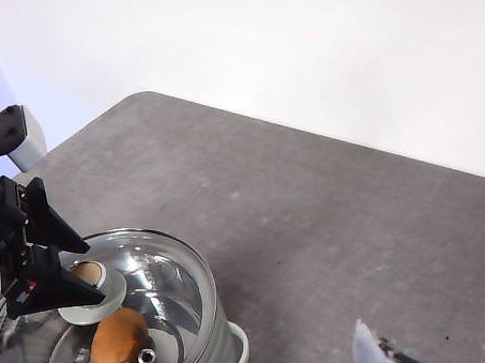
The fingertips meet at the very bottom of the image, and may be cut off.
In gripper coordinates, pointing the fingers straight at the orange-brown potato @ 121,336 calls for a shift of 7 cm to the left and 19 cm down.
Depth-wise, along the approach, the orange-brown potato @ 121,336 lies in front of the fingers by 33 cm.
